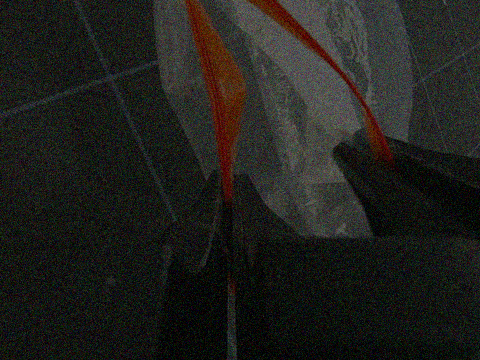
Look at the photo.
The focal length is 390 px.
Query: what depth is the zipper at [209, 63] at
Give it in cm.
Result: 11.1 centimeters
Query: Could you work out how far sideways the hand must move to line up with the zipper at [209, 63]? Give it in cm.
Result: 0.5 centimeters to the left
